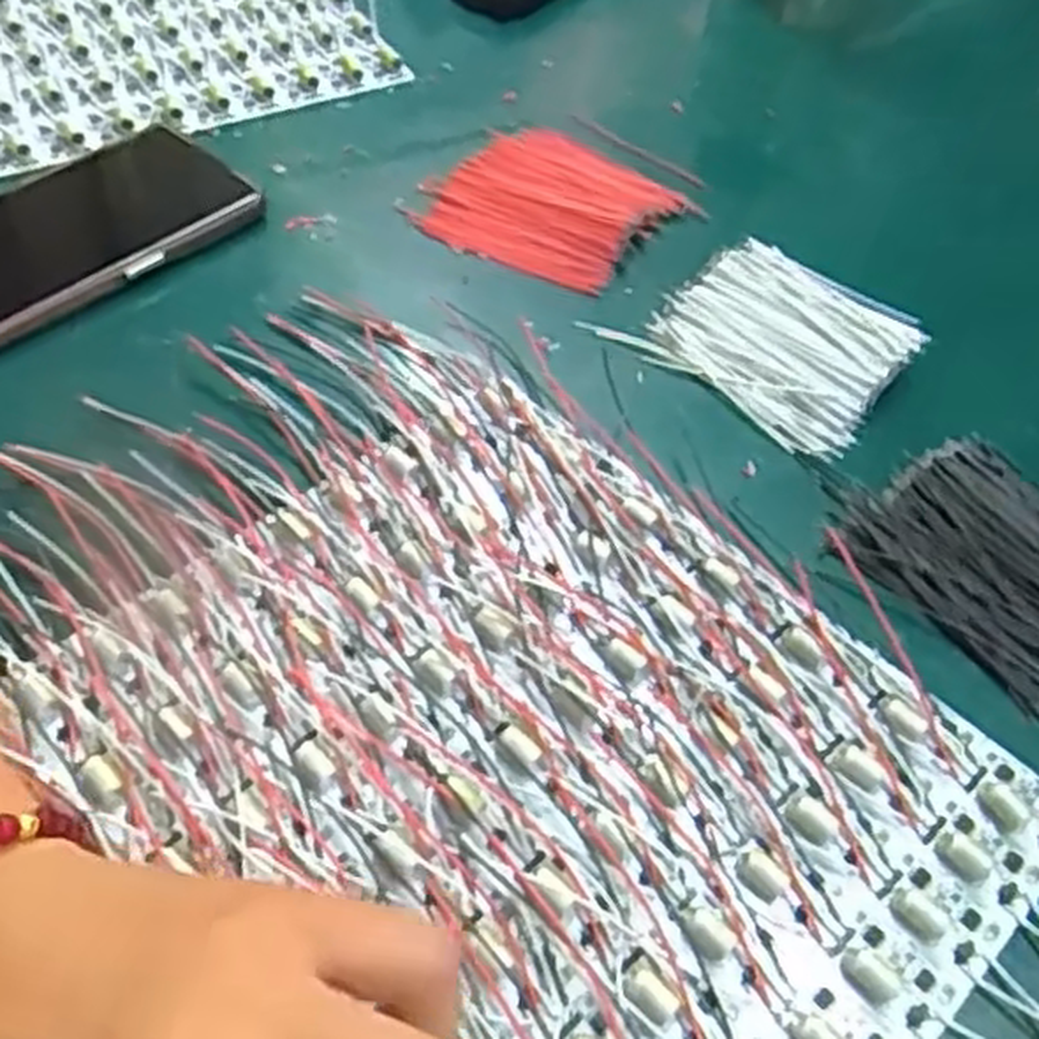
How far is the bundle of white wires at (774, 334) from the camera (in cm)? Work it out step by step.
Edges: (577, 322), (928, 340)
Real size ≈ 13.6 cm
Apparent size = √((928 - 577)² + (340 - 322)²) = 351 px
Focal length ≈ 1090 px
Depth = focal length · real size / apparent size = 1090 · 13.6 / 351 = 42.2 cm
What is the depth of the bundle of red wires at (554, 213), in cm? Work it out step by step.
Edges: (410, 216), (698, 209)
Real size ≈ 12.5 cm
Apparent size = √((698 - 410)² + (216 - 209)²) = 288 px
Depth = focal length · real size / apparent size = 1090 · 12.5 / 288 = 47.3 cm
